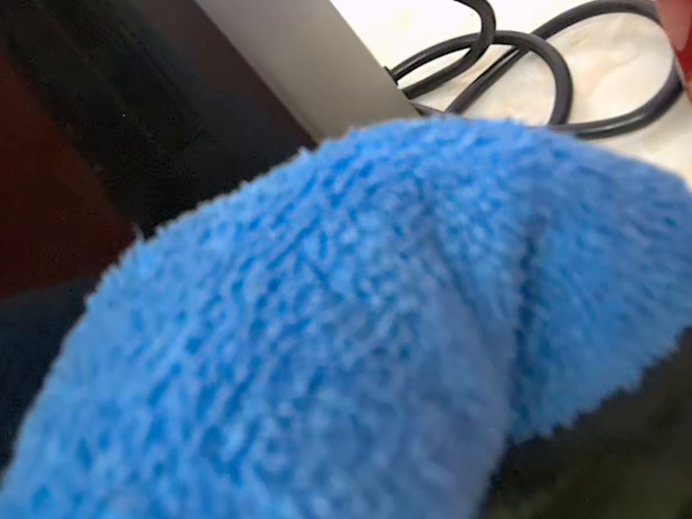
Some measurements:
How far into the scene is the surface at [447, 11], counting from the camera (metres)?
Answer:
Somewhere near 0.378 metres.
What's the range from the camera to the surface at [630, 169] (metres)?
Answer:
Depth: 0.070 metres.
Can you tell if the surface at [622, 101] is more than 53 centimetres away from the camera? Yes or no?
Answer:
No.
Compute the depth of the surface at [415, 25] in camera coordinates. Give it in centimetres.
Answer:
39.1 centimetres.
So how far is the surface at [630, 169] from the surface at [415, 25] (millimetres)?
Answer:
345 millimetres or so.
